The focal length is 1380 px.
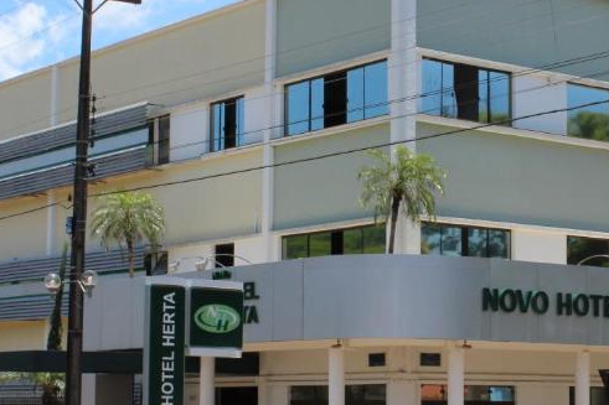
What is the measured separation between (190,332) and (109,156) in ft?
52.6

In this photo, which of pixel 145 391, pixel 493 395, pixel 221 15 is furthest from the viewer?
pixel 221 15

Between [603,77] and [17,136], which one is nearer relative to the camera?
[603,77]

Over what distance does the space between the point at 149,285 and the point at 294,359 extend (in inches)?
290

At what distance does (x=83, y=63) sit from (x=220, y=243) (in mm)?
9980

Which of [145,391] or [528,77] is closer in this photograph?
[145,391]

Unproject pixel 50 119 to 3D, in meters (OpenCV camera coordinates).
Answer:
(-8.62, -2.83, 47.55)

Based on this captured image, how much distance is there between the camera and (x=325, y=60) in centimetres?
3554

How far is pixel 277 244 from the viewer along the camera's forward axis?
119ft

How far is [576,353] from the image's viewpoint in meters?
32.5

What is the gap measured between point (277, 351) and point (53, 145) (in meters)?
15.4

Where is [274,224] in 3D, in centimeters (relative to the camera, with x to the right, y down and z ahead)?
(-78, 59, 3657)

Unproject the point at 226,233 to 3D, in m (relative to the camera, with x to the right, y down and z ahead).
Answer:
(-2.14, 0.85, 38.26)

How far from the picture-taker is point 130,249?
126ft

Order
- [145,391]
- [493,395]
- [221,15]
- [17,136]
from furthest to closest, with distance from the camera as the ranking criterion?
[17,136] > [221,15] > [493,395] > [145,391]

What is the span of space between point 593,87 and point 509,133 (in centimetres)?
350

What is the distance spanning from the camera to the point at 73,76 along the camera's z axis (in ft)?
153

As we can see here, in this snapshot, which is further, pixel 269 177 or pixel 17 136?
pixel 17 136

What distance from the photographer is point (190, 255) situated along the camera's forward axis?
130 ft

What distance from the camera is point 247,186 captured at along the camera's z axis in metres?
37.8

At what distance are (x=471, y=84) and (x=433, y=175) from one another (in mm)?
3995

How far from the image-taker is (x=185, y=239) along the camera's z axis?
40019mm

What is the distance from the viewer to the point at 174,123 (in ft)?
135
